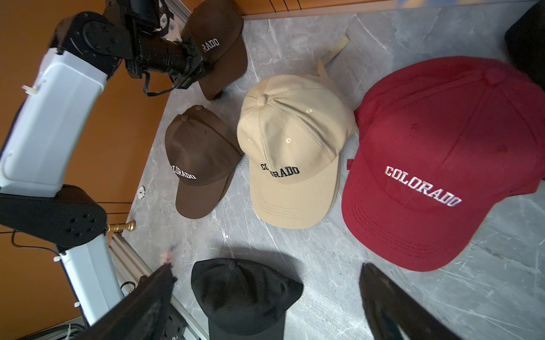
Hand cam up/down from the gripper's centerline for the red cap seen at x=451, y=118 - up
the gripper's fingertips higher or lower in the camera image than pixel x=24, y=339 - higher
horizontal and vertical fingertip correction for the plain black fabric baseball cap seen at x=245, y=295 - left 3.7 cm and down 23.3 cm
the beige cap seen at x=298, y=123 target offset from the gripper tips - right 4.4 cm, up 1.5 cm and forward 21.5 cm
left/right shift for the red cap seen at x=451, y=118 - right 18.3 cm
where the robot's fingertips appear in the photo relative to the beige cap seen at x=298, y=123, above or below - below
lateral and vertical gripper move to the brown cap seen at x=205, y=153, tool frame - left 12.7 cm and down 6.4 cm
